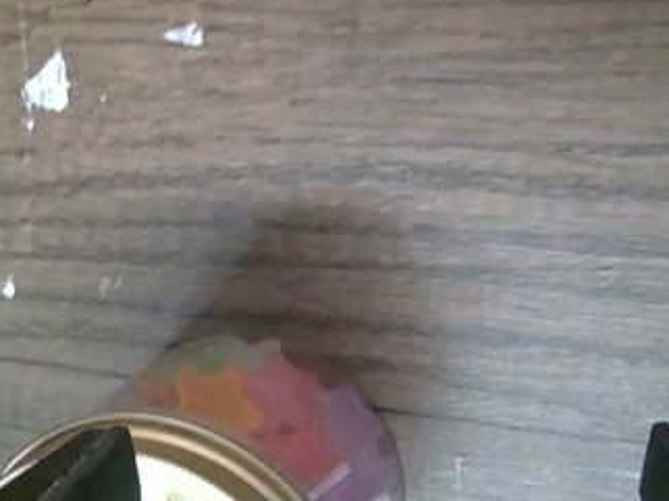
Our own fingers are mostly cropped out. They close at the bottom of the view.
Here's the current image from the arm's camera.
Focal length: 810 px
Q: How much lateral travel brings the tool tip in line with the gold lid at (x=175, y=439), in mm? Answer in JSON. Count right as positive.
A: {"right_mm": -40}
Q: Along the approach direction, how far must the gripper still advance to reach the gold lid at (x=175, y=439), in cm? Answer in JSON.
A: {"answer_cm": 4.4}
